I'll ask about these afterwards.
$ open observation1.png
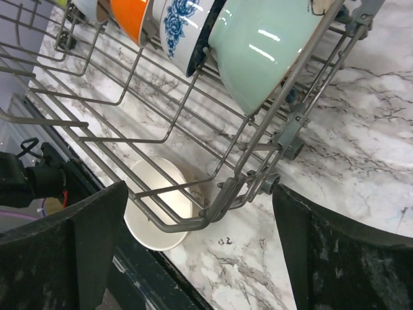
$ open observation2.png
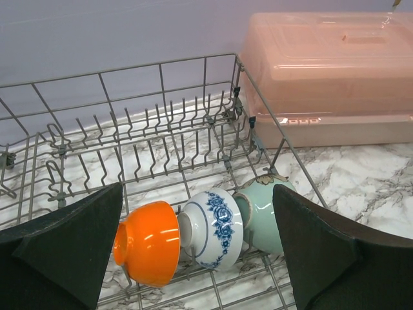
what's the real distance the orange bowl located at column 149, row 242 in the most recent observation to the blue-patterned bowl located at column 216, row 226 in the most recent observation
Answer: 8.6 cm
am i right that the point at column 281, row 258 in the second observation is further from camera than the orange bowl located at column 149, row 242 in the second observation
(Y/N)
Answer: Y
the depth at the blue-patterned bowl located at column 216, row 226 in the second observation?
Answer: 32.2 cm
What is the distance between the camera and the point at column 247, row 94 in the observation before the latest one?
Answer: 19.8 cm
